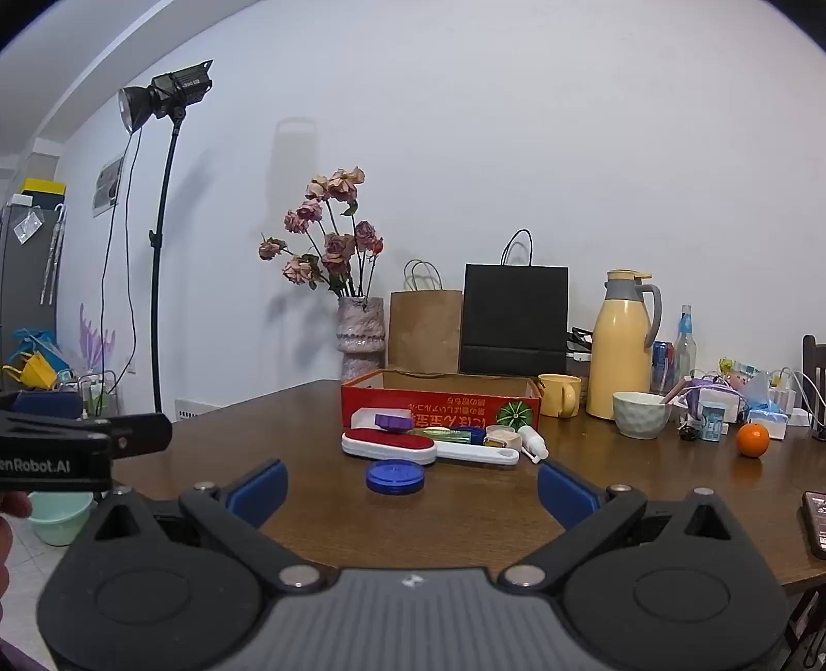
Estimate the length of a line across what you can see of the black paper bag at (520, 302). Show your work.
Real size ~ 24.7 cm
Edge pixels: (463, 300), (567, 304)
Size in the image = sqrt((567 - 463)**2 + (304 - 300)**2) = 104 px
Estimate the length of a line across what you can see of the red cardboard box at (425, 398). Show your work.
Real size ~ 32.0 cm
Edge pixels: (341, 398), (539, 399)
Size in the image = sqrt((539 - 341)**2 + (399 - 398)**2) = 198 px
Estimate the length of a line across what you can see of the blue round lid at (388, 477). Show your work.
Real size ~ 6.3 cm
Edge pixels: (366, 477), (424, 477)
Size in the image = 424 - 366 = 58 px
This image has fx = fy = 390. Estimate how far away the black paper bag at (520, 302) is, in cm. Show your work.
Distance = focal length * real size / size in the image = 390 * 24.7 / 104 = 92.6 cm
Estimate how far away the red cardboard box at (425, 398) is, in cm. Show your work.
Distance = focal length * real size / size in the image = 390 * 32.0 / 198 = 63.0 cm
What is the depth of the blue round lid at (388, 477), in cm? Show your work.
Distance = focal length * real size / size in the image = 390 * 6.3 / 58 = 42.4 cm
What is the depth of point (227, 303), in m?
1.25
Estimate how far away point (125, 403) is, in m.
1.53
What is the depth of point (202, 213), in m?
1.25
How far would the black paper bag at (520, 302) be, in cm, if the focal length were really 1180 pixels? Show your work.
Distance = focal length * real size / size in the image = 1180 * 24.7 / 104 = 280.2 cm
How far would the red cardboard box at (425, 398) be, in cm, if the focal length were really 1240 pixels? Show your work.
Distance = focal length * real size / size in the image = 1240 * 32.0 / 198 = 200.4 cm
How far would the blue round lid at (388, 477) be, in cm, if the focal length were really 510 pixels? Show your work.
Distance = focal length * real size / size in the image = 510 * 6.3 / 58 = 55.4 cm
